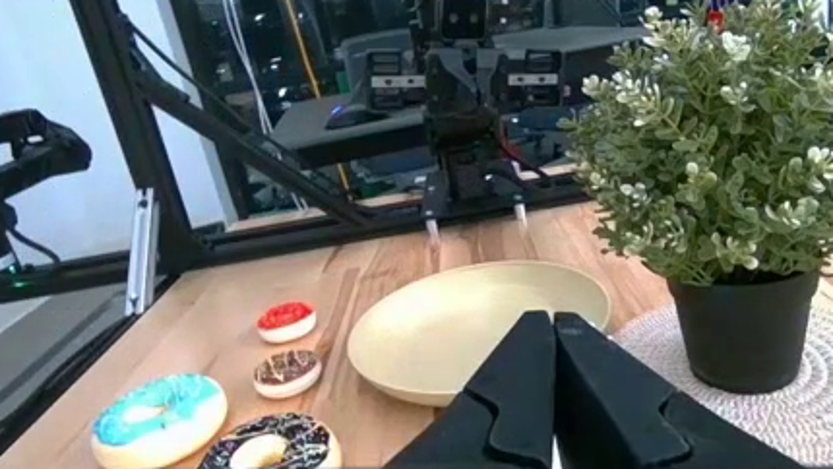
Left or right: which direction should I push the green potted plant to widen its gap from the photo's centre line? right
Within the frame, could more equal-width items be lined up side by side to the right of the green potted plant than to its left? no
